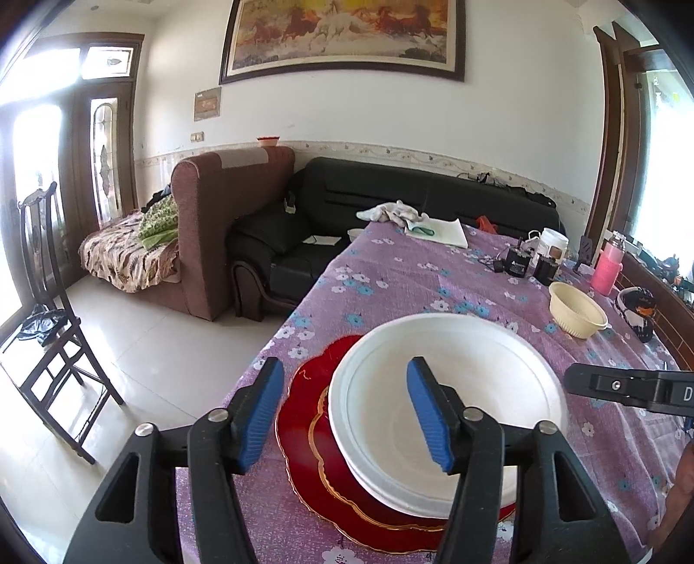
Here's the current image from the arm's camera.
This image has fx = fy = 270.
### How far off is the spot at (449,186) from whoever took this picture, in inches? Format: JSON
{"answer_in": 58.9}

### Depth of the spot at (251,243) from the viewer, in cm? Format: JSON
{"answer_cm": 130.0}

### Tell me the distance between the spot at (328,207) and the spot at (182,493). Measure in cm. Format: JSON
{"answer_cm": 165.2}

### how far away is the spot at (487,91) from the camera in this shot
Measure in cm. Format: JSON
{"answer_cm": 124.6}

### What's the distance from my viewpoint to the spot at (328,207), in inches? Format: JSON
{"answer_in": 64.2}

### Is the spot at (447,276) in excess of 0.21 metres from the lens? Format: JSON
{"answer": true}

